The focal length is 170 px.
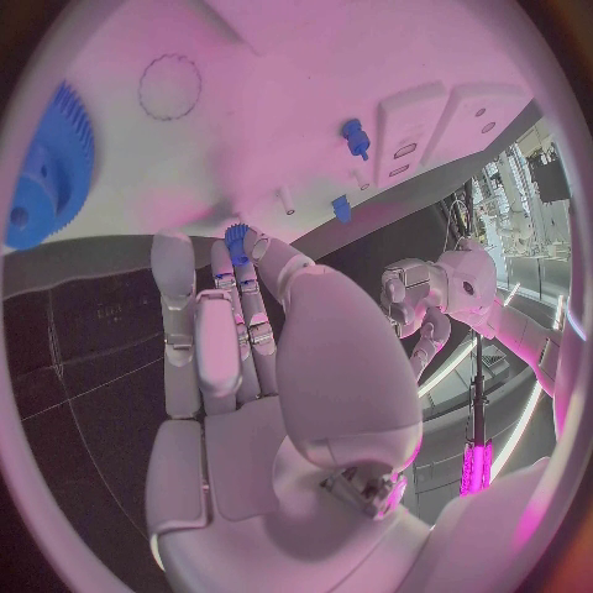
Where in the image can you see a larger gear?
(50,167)

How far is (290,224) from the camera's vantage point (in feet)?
0.73

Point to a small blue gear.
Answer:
[236, 236]

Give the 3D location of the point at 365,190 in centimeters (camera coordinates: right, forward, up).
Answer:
(9.9, 19.4, 11.4)

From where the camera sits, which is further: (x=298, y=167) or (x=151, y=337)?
(x=151, y=337)

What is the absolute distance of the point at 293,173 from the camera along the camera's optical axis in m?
0.12

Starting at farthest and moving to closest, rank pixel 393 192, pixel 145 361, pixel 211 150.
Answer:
pixel 145 361 > pixel 393 192 > pixel 211 150

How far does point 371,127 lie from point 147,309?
0.71 metres

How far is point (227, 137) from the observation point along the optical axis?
0.07 metres

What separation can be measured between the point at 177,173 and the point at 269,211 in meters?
0.10

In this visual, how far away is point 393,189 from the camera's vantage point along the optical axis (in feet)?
0.73

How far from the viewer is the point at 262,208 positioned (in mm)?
150

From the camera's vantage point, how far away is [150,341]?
46.7 cm

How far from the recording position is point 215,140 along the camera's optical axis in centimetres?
6.4

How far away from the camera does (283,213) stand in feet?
0.59

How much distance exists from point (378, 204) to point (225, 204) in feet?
0.93

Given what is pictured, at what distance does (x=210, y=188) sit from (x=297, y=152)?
61 millimetres

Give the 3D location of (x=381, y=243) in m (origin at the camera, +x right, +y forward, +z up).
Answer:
(0.371, 0.616, 0.173)

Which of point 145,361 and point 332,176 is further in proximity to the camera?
point 145,361
